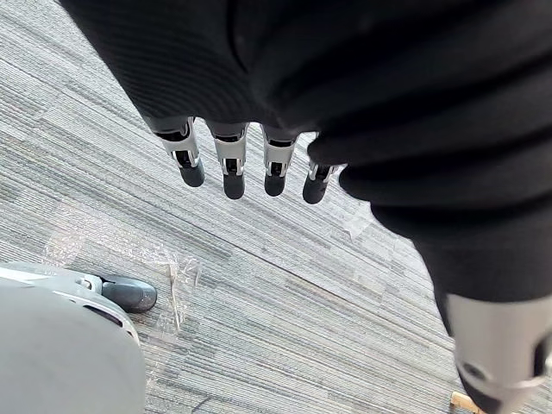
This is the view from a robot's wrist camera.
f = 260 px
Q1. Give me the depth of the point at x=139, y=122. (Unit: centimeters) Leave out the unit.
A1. 56.3

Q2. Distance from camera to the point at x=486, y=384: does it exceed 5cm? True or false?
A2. True

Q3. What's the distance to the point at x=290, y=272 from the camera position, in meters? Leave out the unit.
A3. 0.640

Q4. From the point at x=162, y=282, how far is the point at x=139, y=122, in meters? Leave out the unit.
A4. 0.346

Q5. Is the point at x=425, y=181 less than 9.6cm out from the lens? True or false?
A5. True

